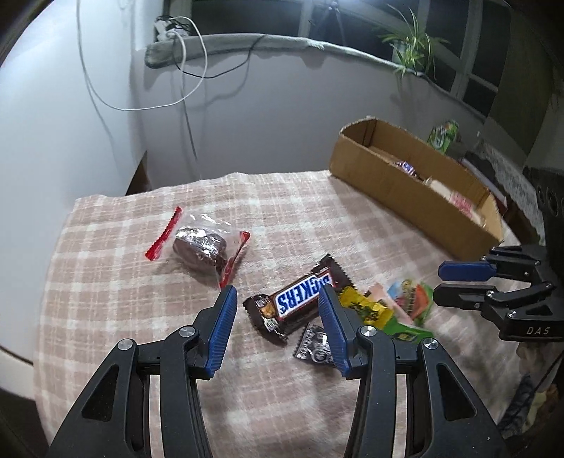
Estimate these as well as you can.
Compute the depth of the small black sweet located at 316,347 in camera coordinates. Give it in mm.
The small black sweet located at 316,347 sits about 135 mm away.
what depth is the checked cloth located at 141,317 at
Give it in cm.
Roughly 13.6 cm from the viewpoint.
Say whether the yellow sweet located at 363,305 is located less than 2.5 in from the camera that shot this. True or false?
false
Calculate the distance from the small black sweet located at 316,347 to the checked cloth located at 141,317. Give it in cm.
Looks like 13.4 cm.
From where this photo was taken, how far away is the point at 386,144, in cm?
Roughly 33.7 cm.
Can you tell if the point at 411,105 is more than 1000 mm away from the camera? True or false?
false
